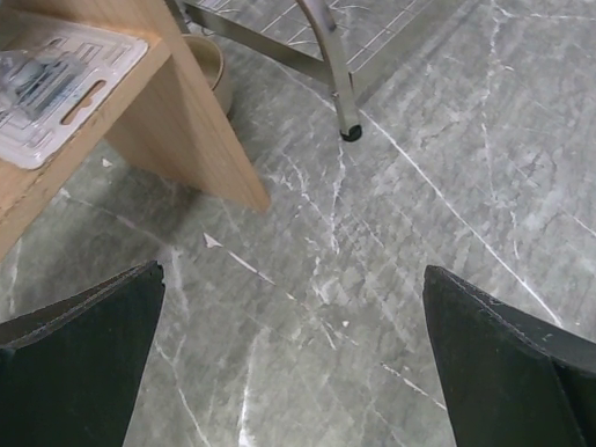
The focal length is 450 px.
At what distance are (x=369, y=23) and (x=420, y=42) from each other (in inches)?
3.02

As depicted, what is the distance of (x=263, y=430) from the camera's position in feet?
1.171

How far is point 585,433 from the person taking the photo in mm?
61

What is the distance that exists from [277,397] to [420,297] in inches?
5.68

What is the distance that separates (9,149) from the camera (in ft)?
0.839

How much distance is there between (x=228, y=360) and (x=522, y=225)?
0.281 metres

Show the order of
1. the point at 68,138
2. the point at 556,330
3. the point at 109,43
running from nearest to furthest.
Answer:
1. the point at 556,330
2. the point at 68,138
3. the point at 109,43

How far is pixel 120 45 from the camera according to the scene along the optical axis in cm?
28.0

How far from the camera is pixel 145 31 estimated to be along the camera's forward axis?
283mm

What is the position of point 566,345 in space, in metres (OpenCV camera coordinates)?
(0.050, 0.023, 0.082)

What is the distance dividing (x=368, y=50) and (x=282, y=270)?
0.298m

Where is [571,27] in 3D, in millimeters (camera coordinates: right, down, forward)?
(303, -218, 488)

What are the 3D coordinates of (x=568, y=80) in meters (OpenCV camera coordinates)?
(0.278, -0.147, 0.453)

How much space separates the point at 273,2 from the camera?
2.087ft

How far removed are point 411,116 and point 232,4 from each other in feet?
1.148

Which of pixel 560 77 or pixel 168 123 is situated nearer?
pixel 168 123

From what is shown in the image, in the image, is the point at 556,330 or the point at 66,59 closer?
the point at 556,330

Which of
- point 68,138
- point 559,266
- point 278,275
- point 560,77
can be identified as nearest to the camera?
point 68,138

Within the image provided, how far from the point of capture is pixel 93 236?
1.634 ft

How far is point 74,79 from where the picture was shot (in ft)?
0.900

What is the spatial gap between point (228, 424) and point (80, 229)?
0.281m

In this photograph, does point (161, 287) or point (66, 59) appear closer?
point (161, 287)

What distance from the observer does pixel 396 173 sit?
44.7cm
